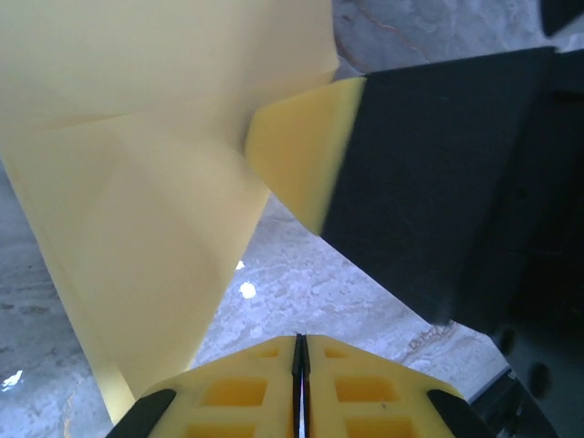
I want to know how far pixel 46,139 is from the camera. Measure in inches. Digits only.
3.1
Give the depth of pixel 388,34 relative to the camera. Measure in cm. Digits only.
13.1
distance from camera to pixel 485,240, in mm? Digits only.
74
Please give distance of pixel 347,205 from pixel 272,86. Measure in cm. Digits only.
5.2
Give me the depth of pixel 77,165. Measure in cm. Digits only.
8.3
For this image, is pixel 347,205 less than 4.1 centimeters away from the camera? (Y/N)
N
